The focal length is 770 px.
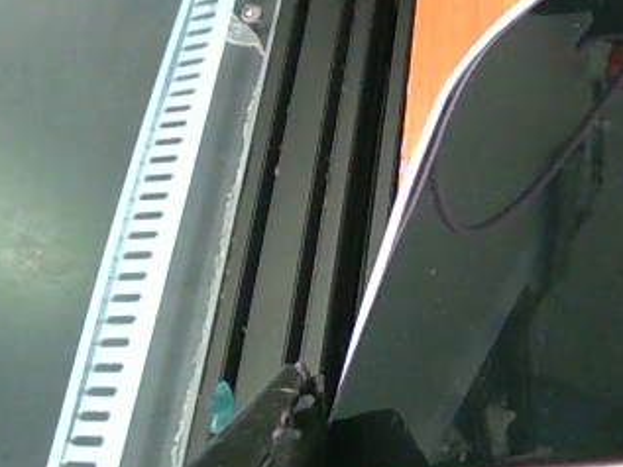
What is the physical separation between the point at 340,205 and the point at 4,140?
23.6 centimetres

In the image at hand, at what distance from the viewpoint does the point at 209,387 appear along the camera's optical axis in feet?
1.187

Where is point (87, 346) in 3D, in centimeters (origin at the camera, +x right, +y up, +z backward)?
(-10.7, -5.3, -40.0)

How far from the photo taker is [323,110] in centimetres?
39.7

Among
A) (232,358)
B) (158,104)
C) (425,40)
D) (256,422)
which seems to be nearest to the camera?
(256,422)

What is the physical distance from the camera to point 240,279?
1.239 feet

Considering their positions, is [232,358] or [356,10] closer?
[232,358]

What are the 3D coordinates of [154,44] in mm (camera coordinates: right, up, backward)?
(-94, 115, -472)

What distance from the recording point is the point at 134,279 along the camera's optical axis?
404 millimetres

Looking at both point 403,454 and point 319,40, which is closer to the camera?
point 403,454

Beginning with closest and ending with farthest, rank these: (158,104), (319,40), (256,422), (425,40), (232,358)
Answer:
(256,422) < (232,358) < (425,40) < (319,40) < (158,104)

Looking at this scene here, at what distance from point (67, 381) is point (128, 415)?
42 mm

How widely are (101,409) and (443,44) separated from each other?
0.241m

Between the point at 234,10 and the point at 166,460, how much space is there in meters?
0.248

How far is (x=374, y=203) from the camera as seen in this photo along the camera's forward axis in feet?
1.210

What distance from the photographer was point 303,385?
0.091m

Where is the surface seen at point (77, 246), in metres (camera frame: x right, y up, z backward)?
(-0.122, -0.005, -0.430)

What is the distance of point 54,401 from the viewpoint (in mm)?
396

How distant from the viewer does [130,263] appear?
410 mm

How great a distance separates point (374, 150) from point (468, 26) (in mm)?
82

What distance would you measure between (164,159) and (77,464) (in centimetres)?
15.4

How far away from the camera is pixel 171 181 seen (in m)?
0.420
